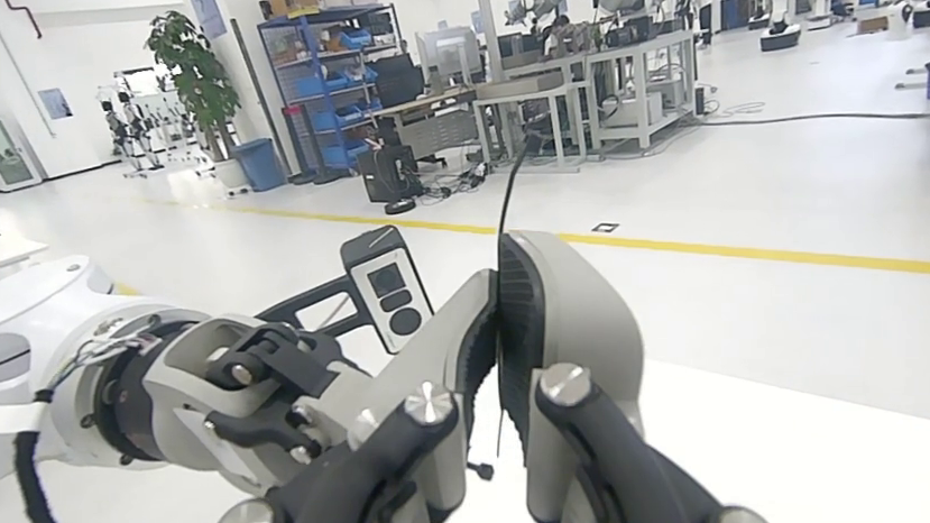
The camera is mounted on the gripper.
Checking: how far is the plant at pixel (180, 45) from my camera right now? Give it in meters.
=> Roughly 4.851 m.
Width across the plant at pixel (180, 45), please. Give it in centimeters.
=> Something like 54.3 cm.
